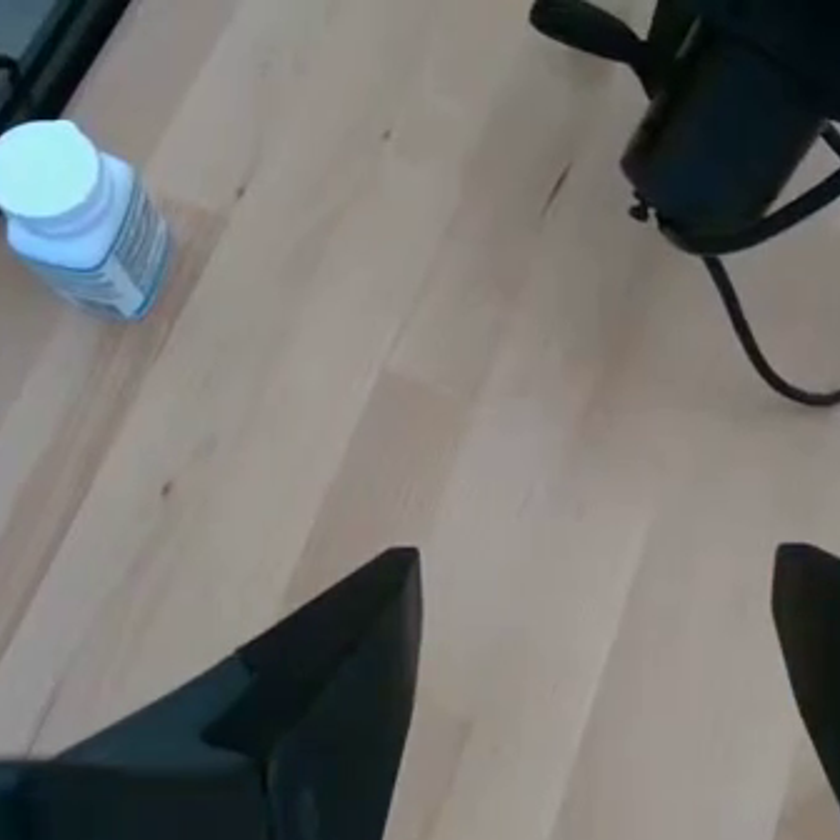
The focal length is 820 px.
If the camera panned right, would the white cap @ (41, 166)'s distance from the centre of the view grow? Yes
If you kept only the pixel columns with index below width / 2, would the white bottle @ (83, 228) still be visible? Yes
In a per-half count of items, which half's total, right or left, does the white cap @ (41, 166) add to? Left
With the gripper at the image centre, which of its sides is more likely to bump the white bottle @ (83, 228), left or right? Left
